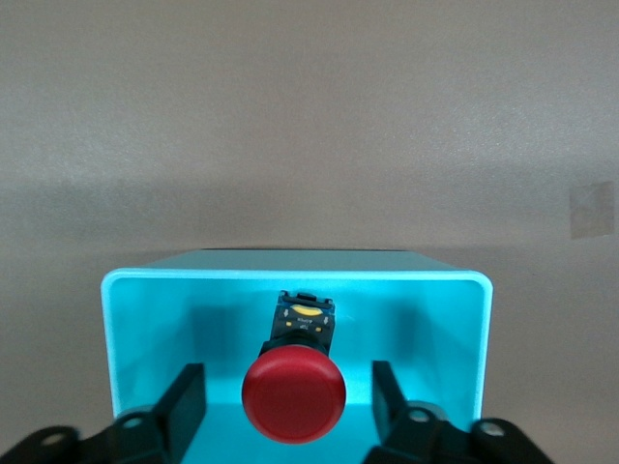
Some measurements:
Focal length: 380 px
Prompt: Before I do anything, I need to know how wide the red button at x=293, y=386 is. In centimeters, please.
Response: 3.7cm

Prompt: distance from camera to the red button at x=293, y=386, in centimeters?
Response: 13.1cm

